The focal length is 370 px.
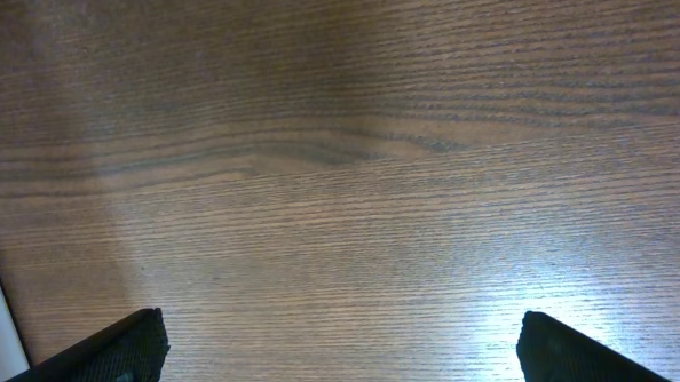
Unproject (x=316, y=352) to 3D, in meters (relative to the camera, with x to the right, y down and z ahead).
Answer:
(-0.013, 0.088, 0.200)

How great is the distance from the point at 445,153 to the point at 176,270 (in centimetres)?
15.6

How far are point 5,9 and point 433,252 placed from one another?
0.258 m

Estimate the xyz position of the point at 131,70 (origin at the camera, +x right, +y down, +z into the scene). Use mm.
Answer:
(-108, -63, 191)

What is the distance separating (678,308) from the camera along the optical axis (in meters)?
0.170

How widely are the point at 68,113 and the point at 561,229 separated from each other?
0.260 meters

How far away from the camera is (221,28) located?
182 millimetres

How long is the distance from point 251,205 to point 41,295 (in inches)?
5.82

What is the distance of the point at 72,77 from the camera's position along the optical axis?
19.7cm

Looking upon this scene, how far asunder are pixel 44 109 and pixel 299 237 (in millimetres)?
158

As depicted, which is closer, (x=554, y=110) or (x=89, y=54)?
(x=554, y=110)

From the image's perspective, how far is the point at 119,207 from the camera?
0.671ft

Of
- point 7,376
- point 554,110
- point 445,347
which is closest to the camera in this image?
point 554,110

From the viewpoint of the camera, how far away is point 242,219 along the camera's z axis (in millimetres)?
195

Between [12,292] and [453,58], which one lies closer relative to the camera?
[453,58]

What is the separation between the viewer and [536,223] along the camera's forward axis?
0.174 meters

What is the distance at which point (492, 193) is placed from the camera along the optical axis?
174mm

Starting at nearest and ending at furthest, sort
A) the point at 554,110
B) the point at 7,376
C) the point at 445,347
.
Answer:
the point at 554,110 → the point at 445,347 → the point at 7,376

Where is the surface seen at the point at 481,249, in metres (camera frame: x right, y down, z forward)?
(0.068, 0.029, 0.179)

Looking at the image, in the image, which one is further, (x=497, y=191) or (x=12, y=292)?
(x=12, y=292)

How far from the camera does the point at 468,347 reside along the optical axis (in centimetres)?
18.7

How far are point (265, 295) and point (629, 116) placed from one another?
193 mm

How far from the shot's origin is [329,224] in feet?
0.618
